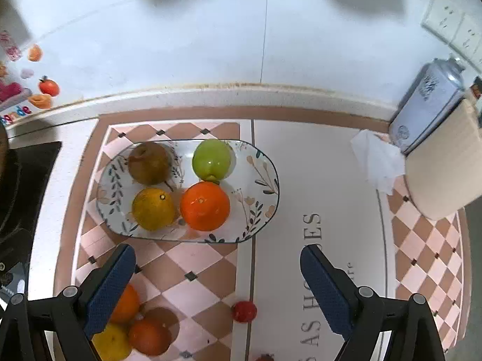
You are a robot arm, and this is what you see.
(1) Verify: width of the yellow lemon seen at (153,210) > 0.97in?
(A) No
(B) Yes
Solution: B
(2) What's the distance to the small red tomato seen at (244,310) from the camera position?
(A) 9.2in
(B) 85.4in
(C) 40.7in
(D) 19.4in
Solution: A
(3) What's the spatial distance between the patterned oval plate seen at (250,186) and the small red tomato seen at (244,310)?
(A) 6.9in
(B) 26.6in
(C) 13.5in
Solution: A
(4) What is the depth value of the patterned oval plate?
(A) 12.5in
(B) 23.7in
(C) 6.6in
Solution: A
